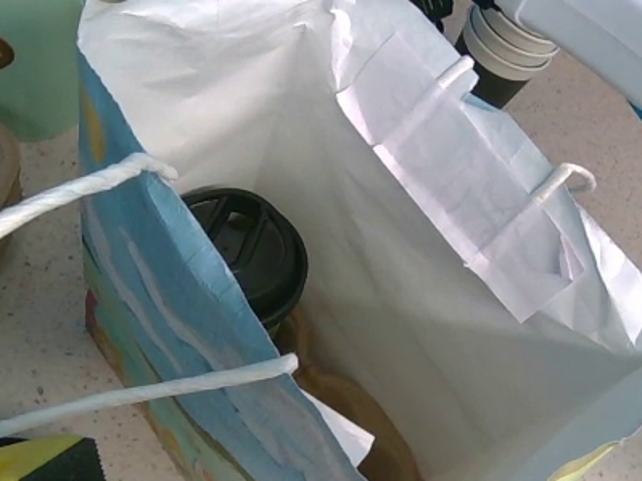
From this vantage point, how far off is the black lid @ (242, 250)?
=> 33.4 cm.
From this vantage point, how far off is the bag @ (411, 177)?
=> 27.1 cm.
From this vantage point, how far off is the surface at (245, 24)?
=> 26.0 cm.
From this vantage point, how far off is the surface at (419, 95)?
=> 26.2 cm.
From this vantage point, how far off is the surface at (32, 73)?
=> 42.7 cm.
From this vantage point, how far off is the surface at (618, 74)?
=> 32.2 cm.
